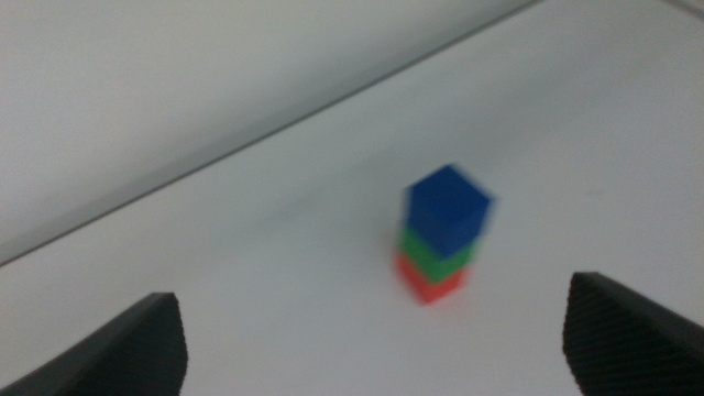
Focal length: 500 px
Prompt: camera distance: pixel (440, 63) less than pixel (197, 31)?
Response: no

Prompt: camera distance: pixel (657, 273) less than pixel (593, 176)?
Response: yes

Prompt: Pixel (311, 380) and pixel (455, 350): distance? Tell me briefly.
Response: Just about 13.7 cm.

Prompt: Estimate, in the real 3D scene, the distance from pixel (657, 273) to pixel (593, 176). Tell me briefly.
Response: My estimate is 13.9 cm.

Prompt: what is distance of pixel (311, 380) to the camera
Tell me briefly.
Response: Roughly 45.2 cm.

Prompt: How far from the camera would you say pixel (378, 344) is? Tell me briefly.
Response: Looks like 47.3 cm.

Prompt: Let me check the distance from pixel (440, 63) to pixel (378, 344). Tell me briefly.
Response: About 46.1 cm, straight-line.

